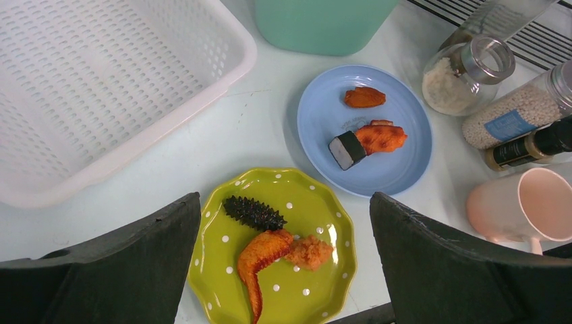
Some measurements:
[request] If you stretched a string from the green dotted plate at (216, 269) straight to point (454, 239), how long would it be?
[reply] Straight line: 28.7 cm.
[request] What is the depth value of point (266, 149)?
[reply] Roughly 38.5 cm from the viewpoint.
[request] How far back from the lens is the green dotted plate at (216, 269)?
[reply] Estimated at 32.2 cm.
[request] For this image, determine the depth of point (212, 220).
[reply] 33.6 cm.
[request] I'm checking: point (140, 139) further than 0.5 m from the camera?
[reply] Nope.
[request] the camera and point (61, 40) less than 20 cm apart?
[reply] Nope.
